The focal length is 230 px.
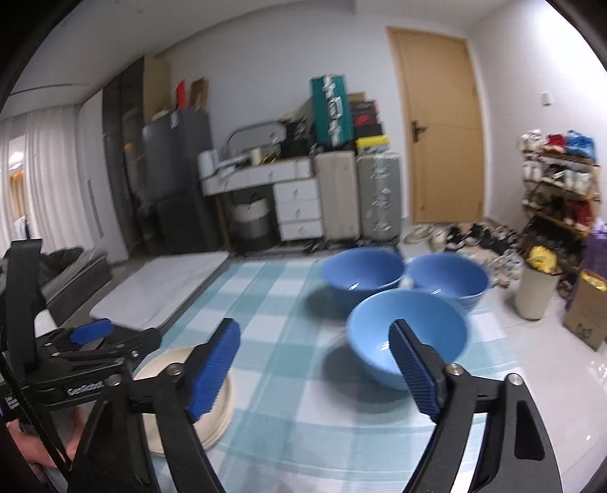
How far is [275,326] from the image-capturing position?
427 millimetres

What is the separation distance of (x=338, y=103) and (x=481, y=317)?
5.661ft

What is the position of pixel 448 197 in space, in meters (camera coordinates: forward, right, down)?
(2.076, 1.402, -0.692)

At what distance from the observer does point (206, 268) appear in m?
0.95

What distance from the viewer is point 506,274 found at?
41.39 inches

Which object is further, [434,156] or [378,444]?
[434,156]

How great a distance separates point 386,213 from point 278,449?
5.745 feet

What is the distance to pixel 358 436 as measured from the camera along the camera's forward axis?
0.21 meters

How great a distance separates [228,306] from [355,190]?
1.46m

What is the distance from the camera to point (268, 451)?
0.675 feet

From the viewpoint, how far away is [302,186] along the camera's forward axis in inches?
68.63

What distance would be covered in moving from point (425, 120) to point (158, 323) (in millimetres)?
2524

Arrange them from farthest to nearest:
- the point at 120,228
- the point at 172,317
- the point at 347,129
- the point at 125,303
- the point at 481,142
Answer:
the point at 120,228 → the point at 481,142 → the point at 347,129 → the point at 125,303 → the point at 172,317

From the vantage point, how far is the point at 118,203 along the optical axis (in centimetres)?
196.6

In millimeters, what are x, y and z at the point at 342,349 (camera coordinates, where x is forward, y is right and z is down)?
(356, 45, 139)

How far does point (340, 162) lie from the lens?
1.62 meters
